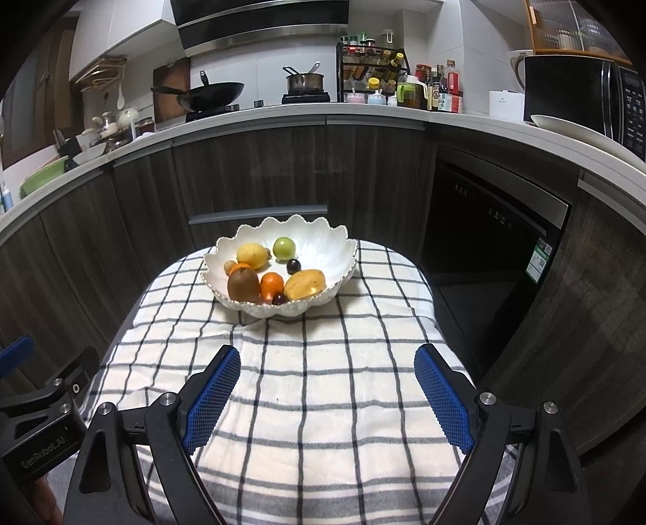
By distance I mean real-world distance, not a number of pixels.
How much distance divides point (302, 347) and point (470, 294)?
0.561m

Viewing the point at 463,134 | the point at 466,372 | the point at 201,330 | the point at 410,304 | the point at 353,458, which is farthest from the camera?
the point at 463,134

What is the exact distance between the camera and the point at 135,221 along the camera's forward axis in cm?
88.6

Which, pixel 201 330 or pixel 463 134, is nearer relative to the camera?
pixel 201 330

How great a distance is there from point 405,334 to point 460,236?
49.4 cm

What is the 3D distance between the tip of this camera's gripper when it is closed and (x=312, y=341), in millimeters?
240

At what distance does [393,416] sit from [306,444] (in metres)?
0.108

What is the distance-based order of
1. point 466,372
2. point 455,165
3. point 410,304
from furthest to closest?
1. point 455,165
2. point 410,304
3. point 466,372

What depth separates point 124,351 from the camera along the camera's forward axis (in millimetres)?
317

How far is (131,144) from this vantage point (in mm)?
660

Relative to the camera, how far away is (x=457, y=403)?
0.222ft

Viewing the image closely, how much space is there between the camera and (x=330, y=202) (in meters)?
0.915

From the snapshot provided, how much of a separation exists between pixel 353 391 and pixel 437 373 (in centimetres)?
23.2

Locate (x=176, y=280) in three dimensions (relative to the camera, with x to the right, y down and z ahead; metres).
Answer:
(-0.335, 0.007, 0.483)

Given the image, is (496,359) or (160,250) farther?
(160,250)

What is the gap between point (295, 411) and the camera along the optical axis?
0.268 metres

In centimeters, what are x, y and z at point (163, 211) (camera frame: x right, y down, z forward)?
(-70.3, -28.4, 88.1)

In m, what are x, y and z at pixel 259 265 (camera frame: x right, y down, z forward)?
(-0.132, -0.024, 0.480)

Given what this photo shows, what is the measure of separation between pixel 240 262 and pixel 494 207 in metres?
0.599

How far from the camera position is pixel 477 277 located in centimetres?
61.5

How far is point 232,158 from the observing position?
786 millimetres

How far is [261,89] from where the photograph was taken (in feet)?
3.436

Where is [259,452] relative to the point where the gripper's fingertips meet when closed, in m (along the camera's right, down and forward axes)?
(-0.077, 0.159, 0.092)

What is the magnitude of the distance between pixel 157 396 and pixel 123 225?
1049 mm

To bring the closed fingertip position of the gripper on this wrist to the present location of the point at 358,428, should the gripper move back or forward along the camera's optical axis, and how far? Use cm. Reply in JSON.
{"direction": "forward", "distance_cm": 11.9}

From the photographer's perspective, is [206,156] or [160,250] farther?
[160,250]

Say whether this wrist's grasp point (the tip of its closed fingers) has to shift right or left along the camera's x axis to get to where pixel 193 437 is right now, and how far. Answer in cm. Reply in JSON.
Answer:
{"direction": "left", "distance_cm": 4.3}
